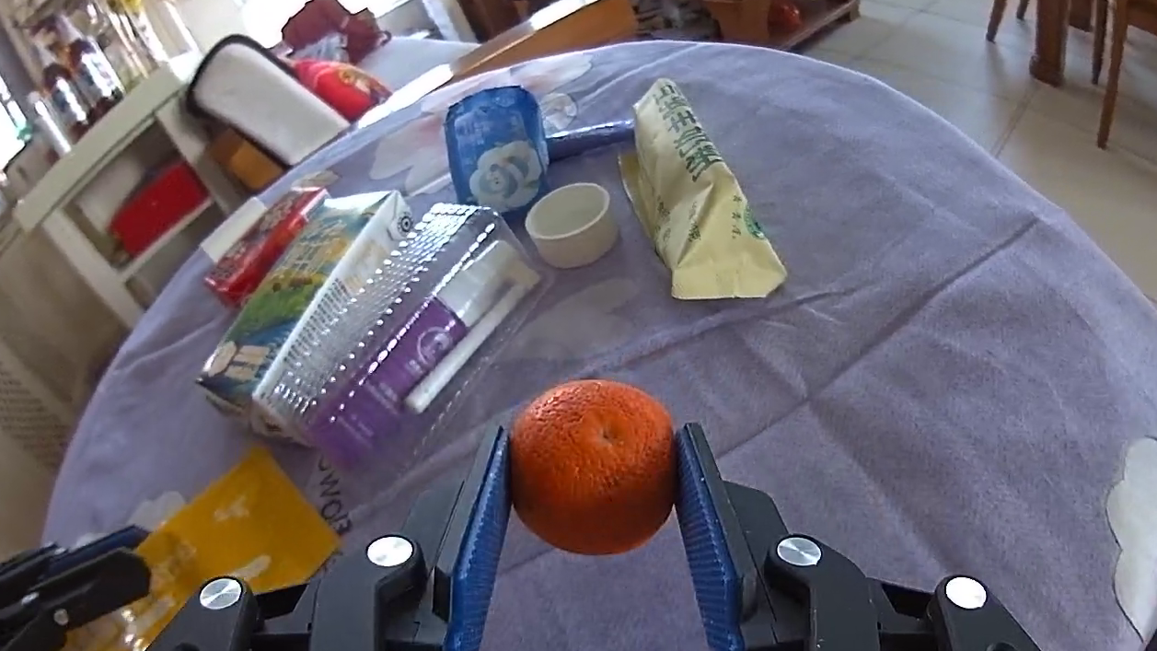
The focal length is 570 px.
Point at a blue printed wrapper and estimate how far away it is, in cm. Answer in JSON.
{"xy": [492, 132], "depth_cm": 27.8}
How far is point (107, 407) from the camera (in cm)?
28.8
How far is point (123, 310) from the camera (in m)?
0.98
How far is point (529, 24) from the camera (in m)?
1.08
